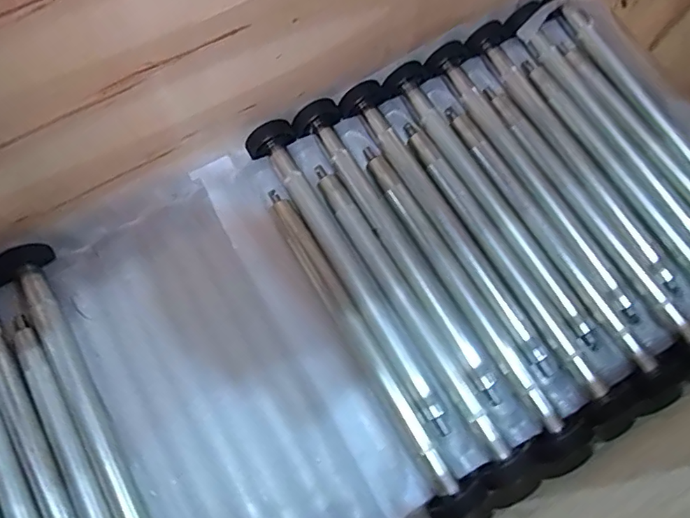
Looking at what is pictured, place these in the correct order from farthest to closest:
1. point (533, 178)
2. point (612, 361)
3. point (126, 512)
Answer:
point (533, 178), point (612, 361), point (126, 512)

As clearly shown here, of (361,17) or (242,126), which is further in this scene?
(242,126)

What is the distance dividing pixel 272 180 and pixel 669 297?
1.748ft

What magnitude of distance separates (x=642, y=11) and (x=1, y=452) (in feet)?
3.224

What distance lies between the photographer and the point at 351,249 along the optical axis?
2.117ft

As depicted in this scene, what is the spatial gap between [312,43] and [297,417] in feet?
1.459

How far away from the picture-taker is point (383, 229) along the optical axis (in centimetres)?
65.2

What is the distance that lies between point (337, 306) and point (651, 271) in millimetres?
408

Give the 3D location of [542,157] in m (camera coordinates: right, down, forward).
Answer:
(0.273, -0.141, 0.694)

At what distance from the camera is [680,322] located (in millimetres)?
627

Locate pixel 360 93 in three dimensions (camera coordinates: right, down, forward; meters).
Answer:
(0.022, -0.232, 0.702)

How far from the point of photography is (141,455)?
57.8 cm

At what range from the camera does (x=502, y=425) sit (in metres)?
0.598

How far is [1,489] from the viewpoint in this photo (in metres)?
0.545

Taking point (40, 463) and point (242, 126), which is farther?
point (242, 126)

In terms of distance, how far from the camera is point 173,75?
1.728 ft

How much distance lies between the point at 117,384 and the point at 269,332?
0.191 meters

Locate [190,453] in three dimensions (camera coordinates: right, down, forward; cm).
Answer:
(-18.2, 22.8, 58.8)

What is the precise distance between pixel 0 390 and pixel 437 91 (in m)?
0.682

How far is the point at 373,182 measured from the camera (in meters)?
0.678

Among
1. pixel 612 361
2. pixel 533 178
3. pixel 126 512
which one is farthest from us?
pixel 533 178

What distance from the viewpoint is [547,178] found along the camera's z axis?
0.685 meters

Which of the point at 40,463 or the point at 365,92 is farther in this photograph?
the point at 365,92
